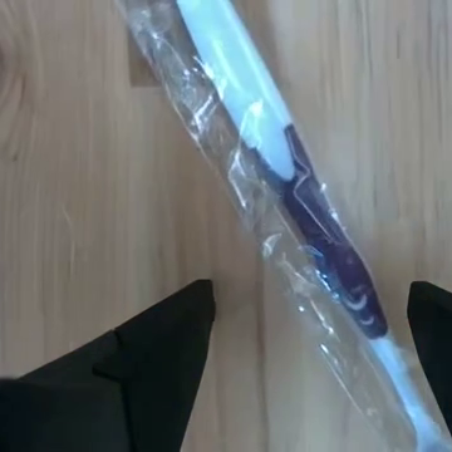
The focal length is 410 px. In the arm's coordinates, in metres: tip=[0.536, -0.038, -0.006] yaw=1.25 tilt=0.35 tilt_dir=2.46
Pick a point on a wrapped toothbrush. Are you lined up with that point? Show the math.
Wrapped toothbrush: at (291, 188)
Spot straight below the gripper: (313, 297)
Gap right in the picture ≈ -0.007 m
Gap up in the picture ≈ 0.028 m
Picture right, in the arm's axes = (cos(yaw), sin(yaw)) = (cos(1.25), sin(1.25)) = (0.315, 0.949)
Picture up, in the arm's axes = (-sin(yaw), cos(yaw)) = (-0.949, 0.315)
Move = gap right × picture right + gap up × picture up = -0.007 × (0.315, 0.949) + 0.028 × (-0.949, 0.315) = (-0.029, 0.002) m
Target = tip + move = (0.536, -0.038) + (-0.029, 0.002) = (0.507, -0.036) m
Length of the move = √((-0.029)² + 0.002²) = 0.029 m
Lined up (within 0.02 m)? 0.029 ≥ 0.02, so no
